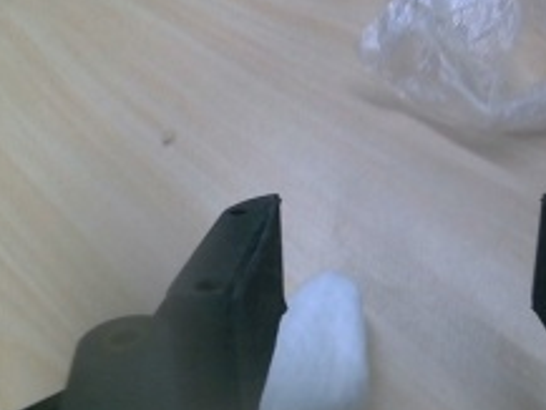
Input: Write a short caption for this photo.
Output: Gripper above a wooden surface
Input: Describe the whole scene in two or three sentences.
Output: A dark gripper finger reaches in from the lower left over a pale wooden surface, with part of another dark finger at the right edge. A soft-looking white object with a rounded end sits beside the left finger. Crumpled clear plastic lies in the upper right corner.
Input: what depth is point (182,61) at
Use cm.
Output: 22.3
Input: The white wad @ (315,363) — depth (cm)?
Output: 12.5
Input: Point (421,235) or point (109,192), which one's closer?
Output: point (421,235)
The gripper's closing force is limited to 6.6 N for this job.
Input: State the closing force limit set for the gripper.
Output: 6.6 N
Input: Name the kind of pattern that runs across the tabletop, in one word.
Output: Woodgrain
